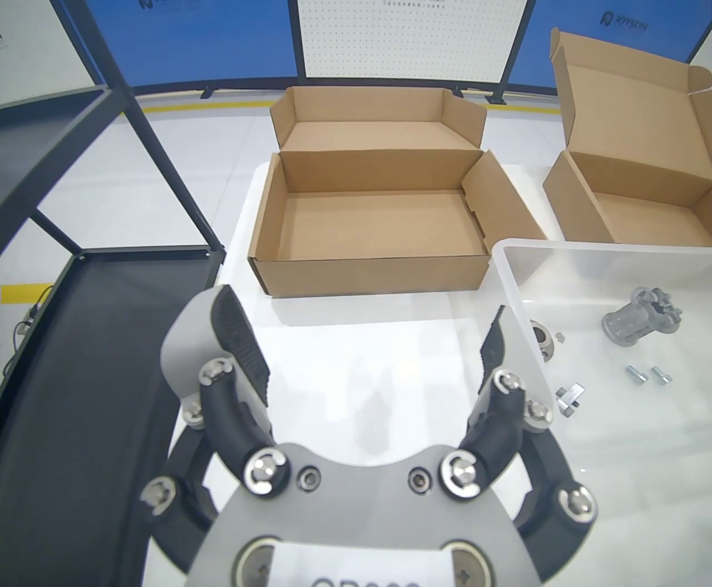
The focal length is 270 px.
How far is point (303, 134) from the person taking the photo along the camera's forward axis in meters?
0.433

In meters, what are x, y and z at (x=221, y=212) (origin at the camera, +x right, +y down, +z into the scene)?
(-0.584, -0.371, 1.173)

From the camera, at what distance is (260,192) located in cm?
42.4

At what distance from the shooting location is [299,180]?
0.403m

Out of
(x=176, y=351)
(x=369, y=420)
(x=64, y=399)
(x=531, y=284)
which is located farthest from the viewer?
(x=64, y=399)

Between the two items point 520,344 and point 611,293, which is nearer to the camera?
point 520,344

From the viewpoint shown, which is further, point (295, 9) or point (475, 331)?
point (295, 9)

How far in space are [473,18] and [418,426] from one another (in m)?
2.101

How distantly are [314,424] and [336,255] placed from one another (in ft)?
0.683

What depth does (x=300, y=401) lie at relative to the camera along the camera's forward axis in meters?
0.267

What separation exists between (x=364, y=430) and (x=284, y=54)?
2.003 metres

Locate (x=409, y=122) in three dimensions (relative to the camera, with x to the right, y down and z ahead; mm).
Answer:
(113, -339, 509)

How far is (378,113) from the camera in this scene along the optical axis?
0.510 m

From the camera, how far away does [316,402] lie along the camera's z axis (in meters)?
0.266

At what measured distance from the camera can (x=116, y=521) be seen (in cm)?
30.1

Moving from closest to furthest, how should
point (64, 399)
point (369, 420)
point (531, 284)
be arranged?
point (369, 420)
point (531, 284)
point (64, 399)

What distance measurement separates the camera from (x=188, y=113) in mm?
1624

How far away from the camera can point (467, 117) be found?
435 millimetres

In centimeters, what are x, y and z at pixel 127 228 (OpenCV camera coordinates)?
(-97.2, -28.9, 110.5)

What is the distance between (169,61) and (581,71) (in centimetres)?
204.9

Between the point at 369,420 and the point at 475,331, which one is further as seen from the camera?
the point at 475,331

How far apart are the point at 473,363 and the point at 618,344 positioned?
0.631 ft

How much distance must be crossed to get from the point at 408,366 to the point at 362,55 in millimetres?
1920
